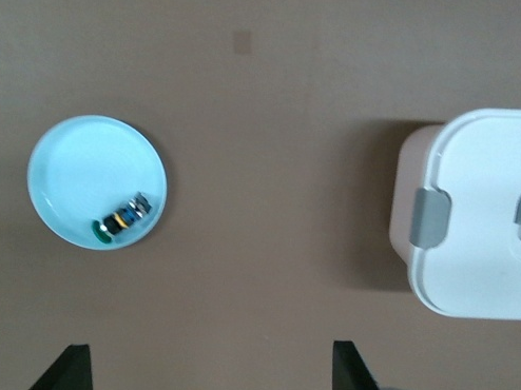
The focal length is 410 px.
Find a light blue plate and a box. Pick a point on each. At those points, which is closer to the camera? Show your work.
Light blue plate: at (74, 177), depth ~ 57.5 cm
Box: at (496, 223), depth ~ 44.9 cm
Compare the depths: 44.9 < 57.5
Closer to the camera: box
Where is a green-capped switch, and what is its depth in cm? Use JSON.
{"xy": [120, 219], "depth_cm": 55.9}
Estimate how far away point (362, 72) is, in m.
0.559
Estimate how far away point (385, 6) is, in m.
0.542
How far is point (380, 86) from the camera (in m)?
0.564
